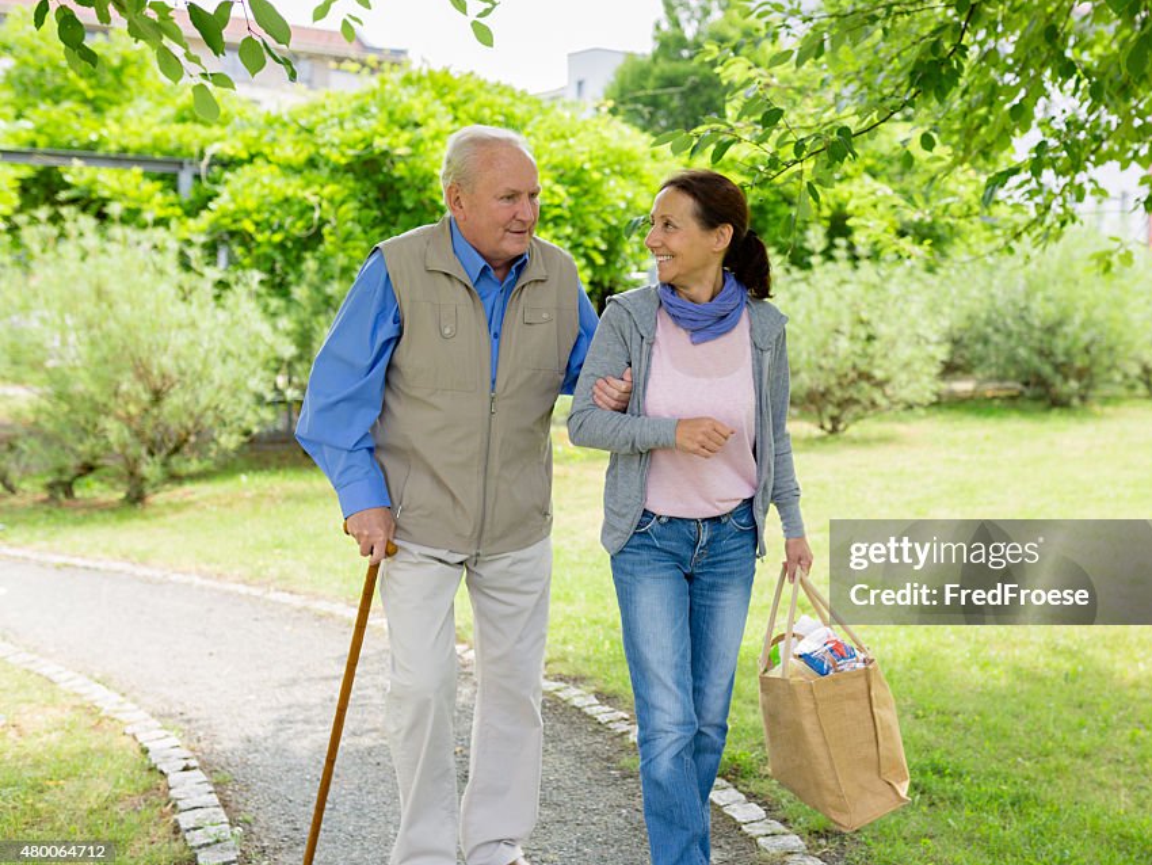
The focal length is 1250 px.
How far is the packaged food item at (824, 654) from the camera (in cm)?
333.0
